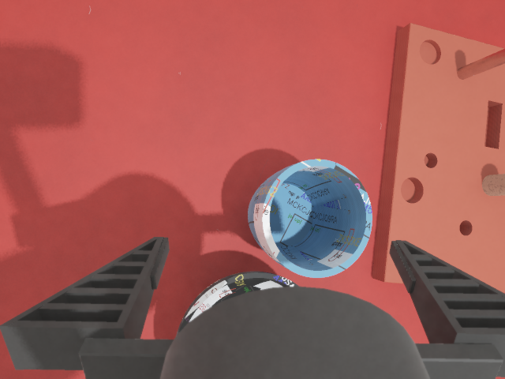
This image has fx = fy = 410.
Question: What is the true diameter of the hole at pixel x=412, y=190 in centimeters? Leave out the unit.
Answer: 2

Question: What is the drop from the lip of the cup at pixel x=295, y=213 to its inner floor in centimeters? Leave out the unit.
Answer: 6

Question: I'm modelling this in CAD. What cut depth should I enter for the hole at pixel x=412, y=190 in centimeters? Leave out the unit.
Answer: 1

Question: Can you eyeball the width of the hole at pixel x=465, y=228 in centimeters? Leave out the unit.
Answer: 1

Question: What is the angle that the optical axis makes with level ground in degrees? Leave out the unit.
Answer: 75

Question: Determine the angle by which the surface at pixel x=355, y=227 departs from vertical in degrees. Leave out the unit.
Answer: 2

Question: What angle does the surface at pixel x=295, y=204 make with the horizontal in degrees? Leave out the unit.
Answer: 0

